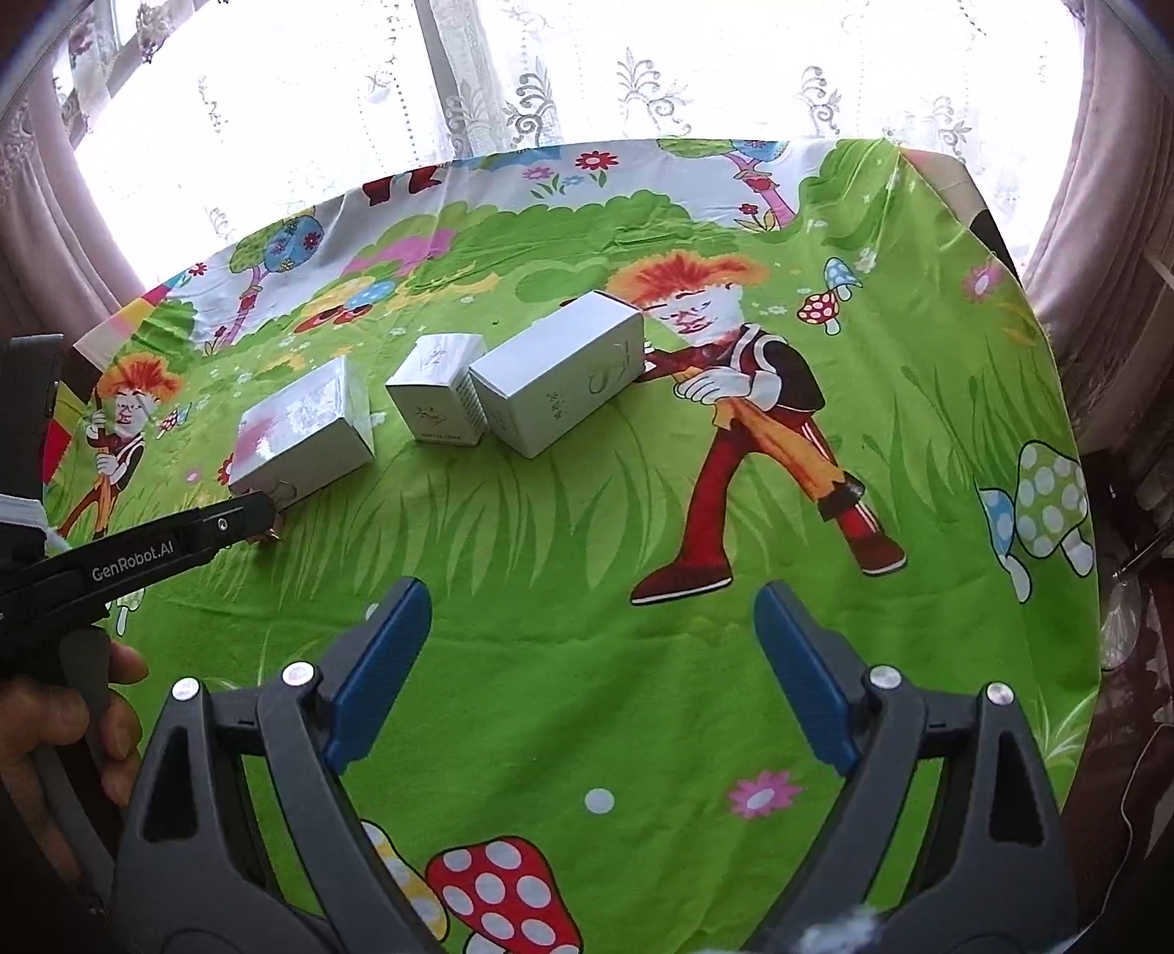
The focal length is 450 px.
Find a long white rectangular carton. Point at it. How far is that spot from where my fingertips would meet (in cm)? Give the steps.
Where the fingertips would meet: at (598, 580), depth ≈ 12.9 cm
Long white rectangular carton: at (558, 382), depth ≈ 20.0 cm
Forward = object depth - fingertip depth = 20.0 - 12.9 = 7.1 cm
Right of the fingertips ≈ -1.7 cm
Down from the fingertips ≈ -6.9 cm
Straight-line distance = sqrt(forward^2 + right^2 + down^2) = sqrt(7.1^2 + (-1.7)^2 + (-6.9)^2) = 10.0 cm
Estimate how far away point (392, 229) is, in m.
0.417
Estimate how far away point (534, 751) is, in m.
0.134
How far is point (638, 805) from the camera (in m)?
0.118
